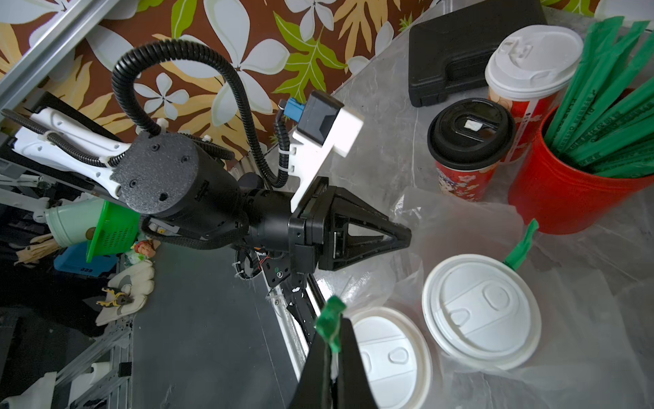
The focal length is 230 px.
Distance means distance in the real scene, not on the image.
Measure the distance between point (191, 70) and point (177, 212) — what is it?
0.493 meters

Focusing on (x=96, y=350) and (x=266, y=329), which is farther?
(x=96, y=350)

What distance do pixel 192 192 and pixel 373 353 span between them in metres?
0.197

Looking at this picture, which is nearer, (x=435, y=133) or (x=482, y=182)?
(x=435, y=133)

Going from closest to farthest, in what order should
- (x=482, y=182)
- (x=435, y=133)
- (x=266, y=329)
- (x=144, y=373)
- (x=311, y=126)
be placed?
(x=311, y=126)
(x=435, y=133)
(x=482, y=182)
(x=266, y=329)
(x=144, y=373)

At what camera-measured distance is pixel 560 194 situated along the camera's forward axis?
26.4cm

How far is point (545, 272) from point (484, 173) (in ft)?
0.588

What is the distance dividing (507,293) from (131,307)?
848 millimetres

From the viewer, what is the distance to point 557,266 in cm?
32.3

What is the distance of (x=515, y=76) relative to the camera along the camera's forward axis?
263 mm

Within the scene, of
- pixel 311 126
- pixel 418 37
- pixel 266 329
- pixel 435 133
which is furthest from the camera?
pixel 418 37

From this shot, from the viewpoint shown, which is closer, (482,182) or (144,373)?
(482,182)

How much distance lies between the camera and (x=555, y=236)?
337mm

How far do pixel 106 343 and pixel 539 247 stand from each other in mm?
1002

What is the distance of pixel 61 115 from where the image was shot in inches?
10.34

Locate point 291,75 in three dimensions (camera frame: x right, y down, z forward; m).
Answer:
(-0.096, -0.329, 0.626)

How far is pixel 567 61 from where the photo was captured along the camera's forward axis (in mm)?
244

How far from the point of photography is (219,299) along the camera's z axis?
54.6 centimetres

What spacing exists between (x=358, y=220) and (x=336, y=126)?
0.078 metres

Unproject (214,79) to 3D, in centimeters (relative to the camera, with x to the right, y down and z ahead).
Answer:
(-26.7, -27.6, 54.1)

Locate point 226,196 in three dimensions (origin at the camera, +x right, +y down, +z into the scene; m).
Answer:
(-0.081, -0.006, 0.184)

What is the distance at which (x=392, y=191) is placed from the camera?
469 millimetres

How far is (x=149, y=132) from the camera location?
172 mm
